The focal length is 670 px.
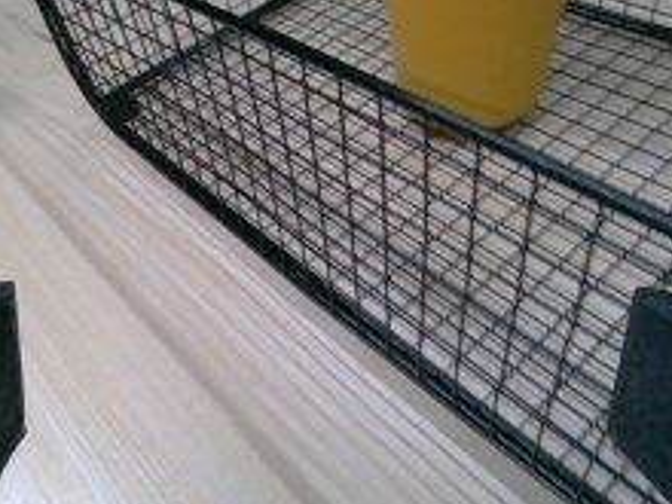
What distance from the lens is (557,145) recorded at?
276 millimetres

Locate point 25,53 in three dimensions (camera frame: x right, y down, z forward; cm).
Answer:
(-19.4, -12.5, 39.4)

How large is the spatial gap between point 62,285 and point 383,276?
0.426ft

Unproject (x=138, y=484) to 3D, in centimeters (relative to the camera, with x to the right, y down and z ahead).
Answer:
(-6.1, 7.2, 19.8)

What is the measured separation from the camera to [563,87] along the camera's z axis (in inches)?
11.88

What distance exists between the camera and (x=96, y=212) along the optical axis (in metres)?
0.29

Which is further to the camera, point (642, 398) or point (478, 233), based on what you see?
point (478, 233)

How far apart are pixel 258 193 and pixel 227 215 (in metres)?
0.02

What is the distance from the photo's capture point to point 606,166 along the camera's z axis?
264 millimetres

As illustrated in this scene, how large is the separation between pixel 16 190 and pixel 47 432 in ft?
0.46

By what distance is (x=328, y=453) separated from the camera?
201 millimetres

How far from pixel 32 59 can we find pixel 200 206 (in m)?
0.20

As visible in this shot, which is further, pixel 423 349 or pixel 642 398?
pixel 423 349

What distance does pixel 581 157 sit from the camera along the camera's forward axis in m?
0.27

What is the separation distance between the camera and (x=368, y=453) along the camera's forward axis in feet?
0.66

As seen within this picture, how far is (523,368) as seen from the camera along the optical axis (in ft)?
0.70

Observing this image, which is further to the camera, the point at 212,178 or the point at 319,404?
the point at 212,178

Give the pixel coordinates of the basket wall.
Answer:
(398, 200)
